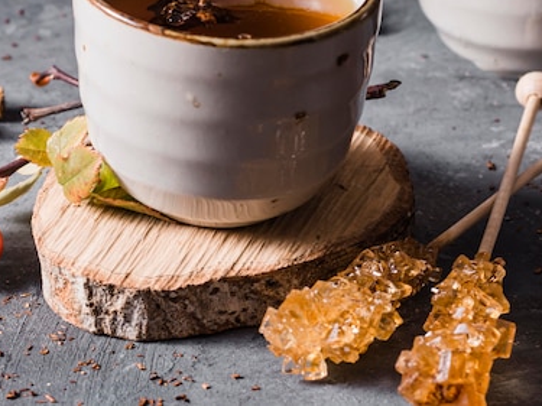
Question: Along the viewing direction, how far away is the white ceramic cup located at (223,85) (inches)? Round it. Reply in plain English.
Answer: Seen from the camera, the white ceramic cup located at (223,85) lies at a depth of 23 in.

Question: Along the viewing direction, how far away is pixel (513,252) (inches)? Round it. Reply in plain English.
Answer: Seen from the camera, pixel (513,252) lies at a depth of 25 in.

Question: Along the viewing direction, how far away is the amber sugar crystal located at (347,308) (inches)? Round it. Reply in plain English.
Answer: Seen from the camera, the amber sugar crystal located at (347,308) lies at a depth of 23 in.

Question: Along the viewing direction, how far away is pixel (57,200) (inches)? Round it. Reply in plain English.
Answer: Seen from the camera, pixel (57,200) lies at a depth of 25 in.

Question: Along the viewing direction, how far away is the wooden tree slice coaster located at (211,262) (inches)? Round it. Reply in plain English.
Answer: Seen from the camera, the wooden tree slice coaster located at (211,262) lies at a depth of 24 in.

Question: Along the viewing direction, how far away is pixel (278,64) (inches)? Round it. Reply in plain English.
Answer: Seen from the camera, pixel (278,64) lies at a depth of 23 in.

